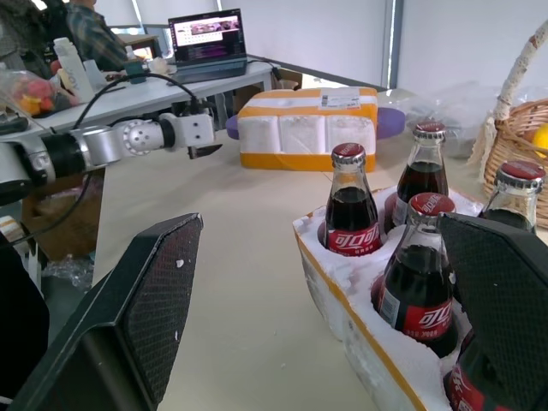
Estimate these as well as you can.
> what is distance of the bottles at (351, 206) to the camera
Approx. 291 mm
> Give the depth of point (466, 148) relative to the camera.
Approx. 561 mm
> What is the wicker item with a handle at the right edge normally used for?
Carrying or holding things
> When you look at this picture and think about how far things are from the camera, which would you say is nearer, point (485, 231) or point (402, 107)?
Point (485, 231)
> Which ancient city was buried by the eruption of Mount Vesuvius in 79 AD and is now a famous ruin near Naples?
Pompeii was buried by the eruption of Mount Vesuvius in 79 AD.
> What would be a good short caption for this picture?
Robot gripper reaching for cola bottles
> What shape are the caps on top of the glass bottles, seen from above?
Round
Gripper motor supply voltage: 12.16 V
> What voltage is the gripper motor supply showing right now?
12.16 V
